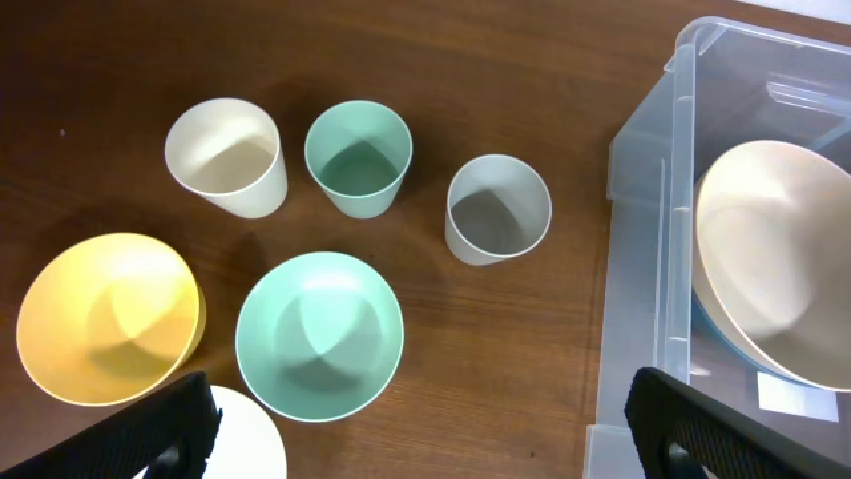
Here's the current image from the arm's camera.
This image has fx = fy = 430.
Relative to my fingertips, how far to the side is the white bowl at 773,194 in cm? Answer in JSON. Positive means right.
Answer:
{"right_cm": 31.1}
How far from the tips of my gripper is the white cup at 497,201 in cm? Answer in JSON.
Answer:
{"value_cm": 29.7}
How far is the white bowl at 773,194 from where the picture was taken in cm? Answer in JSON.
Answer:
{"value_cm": 38.4}
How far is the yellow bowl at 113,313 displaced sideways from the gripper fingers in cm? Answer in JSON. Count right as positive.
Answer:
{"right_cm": -25.1}
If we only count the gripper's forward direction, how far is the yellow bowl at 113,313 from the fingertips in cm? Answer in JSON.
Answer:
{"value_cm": 21.1}
